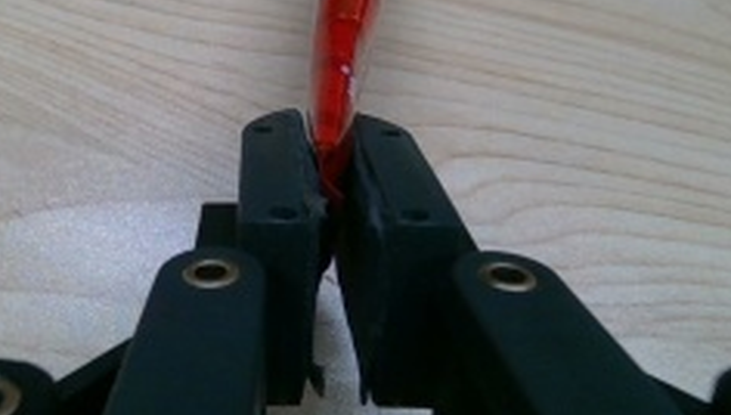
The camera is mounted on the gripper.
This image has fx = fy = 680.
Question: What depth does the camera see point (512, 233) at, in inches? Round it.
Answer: 5 in

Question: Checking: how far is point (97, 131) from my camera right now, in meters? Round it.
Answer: 0.13 m

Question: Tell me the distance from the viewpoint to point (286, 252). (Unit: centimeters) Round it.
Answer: 8 cm

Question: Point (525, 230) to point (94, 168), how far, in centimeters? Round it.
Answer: 8 cm

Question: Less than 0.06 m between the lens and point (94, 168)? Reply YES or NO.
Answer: NO

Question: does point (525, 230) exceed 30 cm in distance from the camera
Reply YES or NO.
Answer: NO

